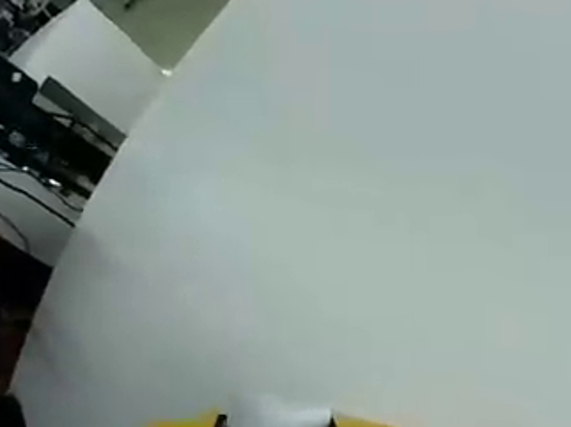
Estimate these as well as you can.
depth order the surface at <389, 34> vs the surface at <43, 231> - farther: The surface at <43, 231>
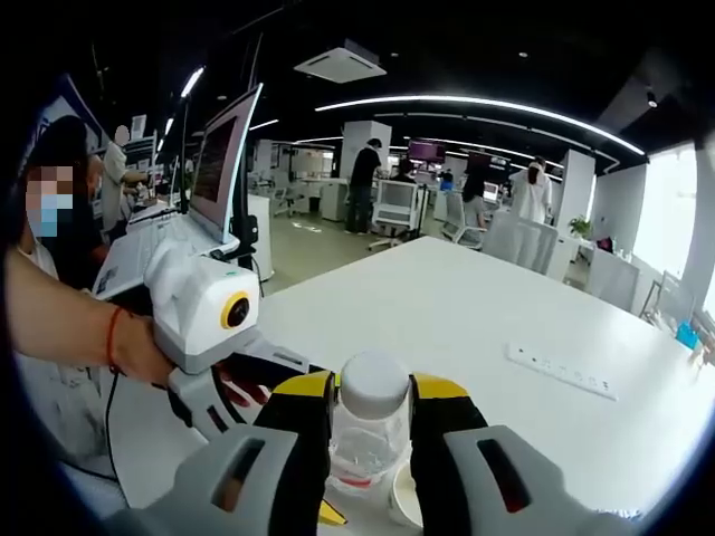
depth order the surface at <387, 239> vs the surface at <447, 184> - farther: The surface at <447, 184>
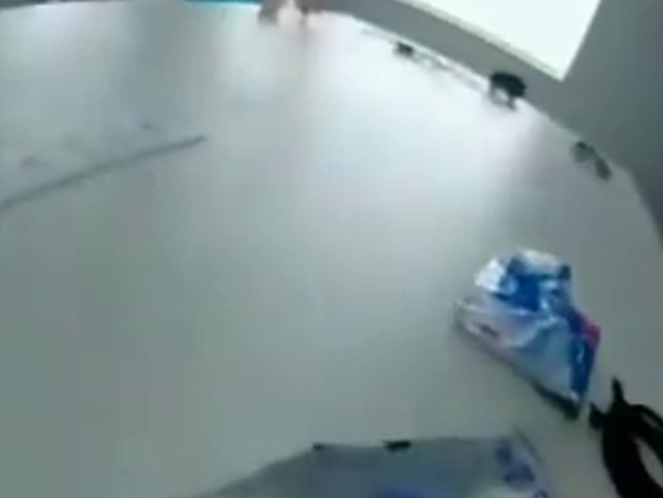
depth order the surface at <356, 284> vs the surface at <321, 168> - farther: The surface at <321, 168>
